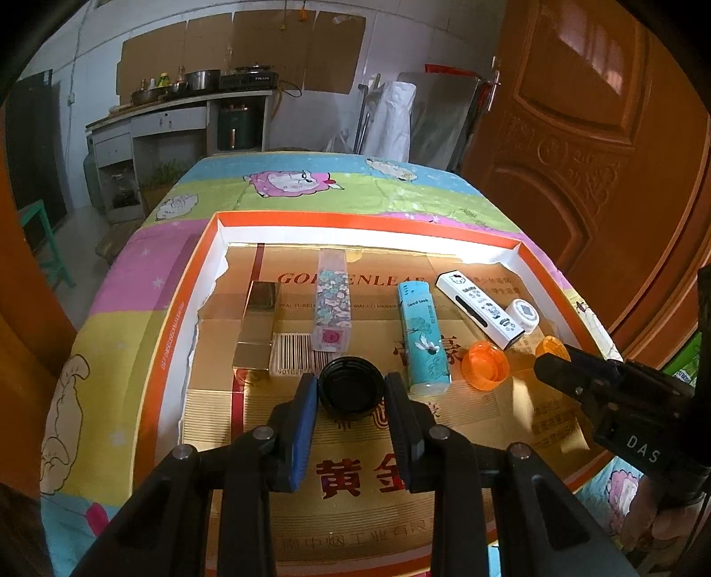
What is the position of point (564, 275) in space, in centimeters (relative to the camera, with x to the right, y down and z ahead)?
(52.6, -8.8, 52.5)

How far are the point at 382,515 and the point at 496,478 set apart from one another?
0.212 feet

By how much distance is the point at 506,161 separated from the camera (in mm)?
690

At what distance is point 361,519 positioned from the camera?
3.80 inches

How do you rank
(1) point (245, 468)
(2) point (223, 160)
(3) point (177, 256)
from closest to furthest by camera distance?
(1) point (245, 468) < (3) point (177, 256) < (2) point (223, 160)

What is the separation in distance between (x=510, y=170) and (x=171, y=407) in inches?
37.84

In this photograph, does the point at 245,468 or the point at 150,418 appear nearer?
the point at 245,468

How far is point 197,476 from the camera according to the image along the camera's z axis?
0.192ft

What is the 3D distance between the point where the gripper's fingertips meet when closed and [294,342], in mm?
43

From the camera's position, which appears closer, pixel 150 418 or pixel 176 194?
pixel 150 418

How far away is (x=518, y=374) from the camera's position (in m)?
0.163

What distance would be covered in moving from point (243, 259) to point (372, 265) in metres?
0.103

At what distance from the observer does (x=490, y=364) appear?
0.505 ft

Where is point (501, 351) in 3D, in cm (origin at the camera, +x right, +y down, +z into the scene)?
(9.5, 2.6, 15.6)

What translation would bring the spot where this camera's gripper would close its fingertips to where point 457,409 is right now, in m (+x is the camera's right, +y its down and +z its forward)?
(0.060, 0.022, 0.010)

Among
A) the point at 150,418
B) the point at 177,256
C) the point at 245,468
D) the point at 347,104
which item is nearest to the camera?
the point at 245,468

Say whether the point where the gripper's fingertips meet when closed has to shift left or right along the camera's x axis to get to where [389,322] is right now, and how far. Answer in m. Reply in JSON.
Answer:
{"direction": "right", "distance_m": 0.024}

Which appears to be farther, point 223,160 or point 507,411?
point 223,160

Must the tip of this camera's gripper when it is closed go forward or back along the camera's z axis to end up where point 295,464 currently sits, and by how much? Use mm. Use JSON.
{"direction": "back", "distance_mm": 60}

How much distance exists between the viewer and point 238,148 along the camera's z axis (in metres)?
1.269

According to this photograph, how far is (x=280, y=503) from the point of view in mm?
96

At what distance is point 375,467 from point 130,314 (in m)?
0.184

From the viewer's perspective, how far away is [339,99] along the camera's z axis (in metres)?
1.469

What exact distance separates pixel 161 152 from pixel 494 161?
1.878 m

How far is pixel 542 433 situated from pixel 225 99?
1.742m

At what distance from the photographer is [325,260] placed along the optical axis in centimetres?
18.1

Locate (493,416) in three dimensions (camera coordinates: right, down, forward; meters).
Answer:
(0.085, 0.064, 0.140)
